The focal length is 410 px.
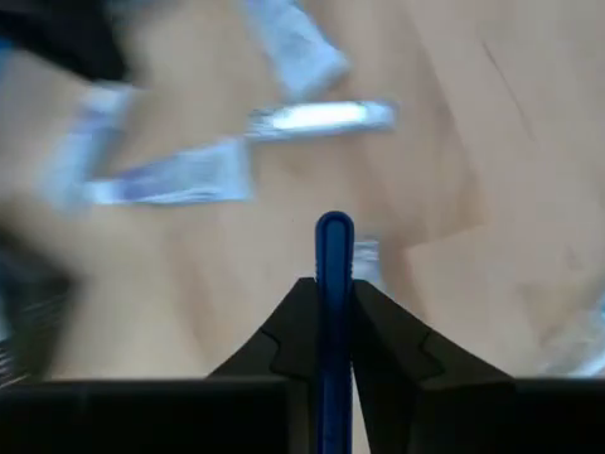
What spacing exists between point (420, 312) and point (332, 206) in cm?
7.3

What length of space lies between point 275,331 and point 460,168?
16.2 cm

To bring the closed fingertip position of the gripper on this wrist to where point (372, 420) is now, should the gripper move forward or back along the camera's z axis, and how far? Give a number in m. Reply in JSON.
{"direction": "back", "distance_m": 0.029}

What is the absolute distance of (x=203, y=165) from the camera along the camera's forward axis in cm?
24.0

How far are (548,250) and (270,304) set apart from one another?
5.76 inches

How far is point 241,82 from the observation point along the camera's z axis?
0.239 meters

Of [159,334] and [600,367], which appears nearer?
[600,367]

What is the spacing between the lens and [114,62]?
179mm

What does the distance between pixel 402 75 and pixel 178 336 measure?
201 mm

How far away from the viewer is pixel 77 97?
0.904 ft

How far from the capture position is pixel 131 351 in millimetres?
266

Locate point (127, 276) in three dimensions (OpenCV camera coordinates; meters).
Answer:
(-0.115, 0.033, 0.265)

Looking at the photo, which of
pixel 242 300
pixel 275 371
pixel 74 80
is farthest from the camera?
pixel 74 80

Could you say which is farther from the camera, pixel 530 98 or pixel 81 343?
pixel 81 343

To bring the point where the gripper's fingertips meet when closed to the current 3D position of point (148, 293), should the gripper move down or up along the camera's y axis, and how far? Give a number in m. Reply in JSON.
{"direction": "down", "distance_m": 0.023}

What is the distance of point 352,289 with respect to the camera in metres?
0.097

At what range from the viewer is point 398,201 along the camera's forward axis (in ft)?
0.703

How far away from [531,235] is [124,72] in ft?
0.676

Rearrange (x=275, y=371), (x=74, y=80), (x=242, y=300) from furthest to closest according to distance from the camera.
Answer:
(x=74, y=80), (x=242, y=300), (x=275, y=371)

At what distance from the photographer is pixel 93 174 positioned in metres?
0.271

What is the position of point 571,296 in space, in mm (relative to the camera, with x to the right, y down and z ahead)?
(126, 33, 192)

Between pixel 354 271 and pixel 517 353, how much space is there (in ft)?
0.289

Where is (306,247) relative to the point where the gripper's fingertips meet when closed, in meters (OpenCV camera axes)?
(-0.006, -0.008, 0.120)

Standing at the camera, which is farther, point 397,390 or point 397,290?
point 397,290

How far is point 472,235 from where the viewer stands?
0.670 feet

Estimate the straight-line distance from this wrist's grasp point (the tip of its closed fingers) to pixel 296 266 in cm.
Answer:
12.3

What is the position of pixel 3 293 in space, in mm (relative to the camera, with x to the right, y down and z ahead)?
(-224, 50, 299)
